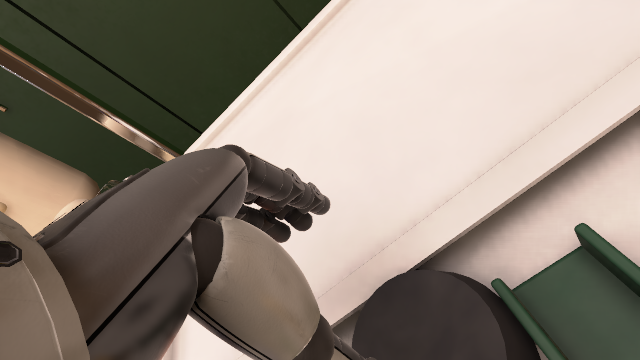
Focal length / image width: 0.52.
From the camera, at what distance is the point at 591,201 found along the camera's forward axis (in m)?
0.191

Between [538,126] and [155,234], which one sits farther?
[538,126]

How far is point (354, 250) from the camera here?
0.274m

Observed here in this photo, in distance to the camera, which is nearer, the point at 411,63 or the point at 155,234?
the point at 155,234

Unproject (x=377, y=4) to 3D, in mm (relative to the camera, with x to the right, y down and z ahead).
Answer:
(80, -243, 469)

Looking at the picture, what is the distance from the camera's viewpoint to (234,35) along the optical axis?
206.8 cm

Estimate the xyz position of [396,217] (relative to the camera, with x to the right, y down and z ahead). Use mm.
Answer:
(60, 29, 264)

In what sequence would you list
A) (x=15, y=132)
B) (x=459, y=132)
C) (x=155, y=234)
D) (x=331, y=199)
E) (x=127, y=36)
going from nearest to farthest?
(x=155, y=234), (x=459, y=132), (x=331, y=199), (x=127, y=36), (x=15, y=132)

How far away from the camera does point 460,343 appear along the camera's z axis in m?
0.162

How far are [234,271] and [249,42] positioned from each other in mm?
2262

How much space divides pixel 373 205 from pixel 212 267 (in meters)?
0.223

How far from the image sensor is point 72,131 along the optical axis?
7.086 feet

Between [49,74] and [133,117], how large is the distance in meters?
1.687

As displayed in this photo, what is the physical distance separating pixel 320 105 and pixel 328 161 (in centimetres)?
10.4

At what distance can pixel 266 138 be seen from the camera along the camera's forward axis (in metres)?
0.482

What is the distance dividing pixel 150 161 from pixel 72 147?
46.4 cm

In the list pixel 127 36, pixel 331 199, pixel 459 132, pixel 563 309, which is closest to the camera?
pixel 563 309

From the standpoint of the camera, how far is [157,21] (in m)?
1.922

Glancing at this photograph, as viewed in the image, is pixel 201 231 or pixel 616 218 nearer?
pixel 201 231

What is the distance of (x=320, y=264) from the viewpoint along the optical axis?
0.291 meters

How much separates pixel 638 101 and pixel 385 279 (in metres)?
0.170

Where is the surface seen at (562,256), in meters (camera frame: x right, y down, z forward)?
(0.134, 0.042, 0.187)

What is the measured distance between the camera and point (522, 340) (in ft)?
0.529
